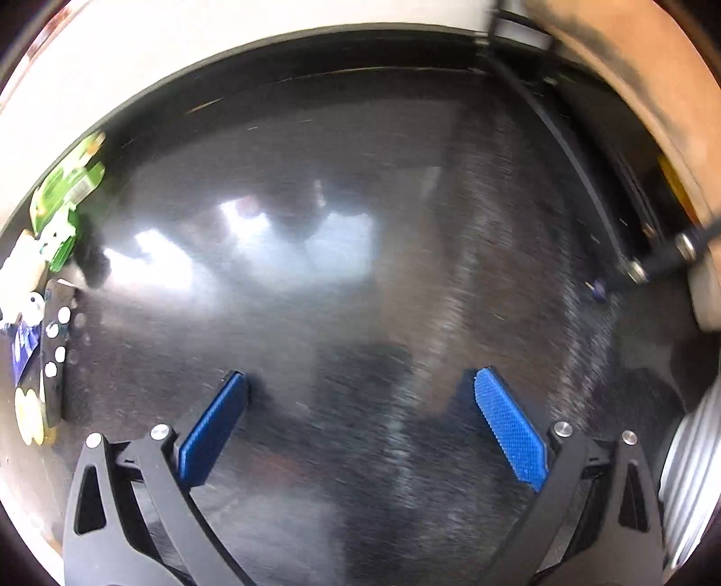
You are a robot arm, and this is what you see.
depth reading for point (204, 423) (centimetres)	7.6
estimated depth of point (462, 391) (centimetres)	13.9
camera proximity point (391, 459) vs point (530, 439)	point (530, 439)
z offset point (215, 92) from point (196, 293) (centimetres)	5.0
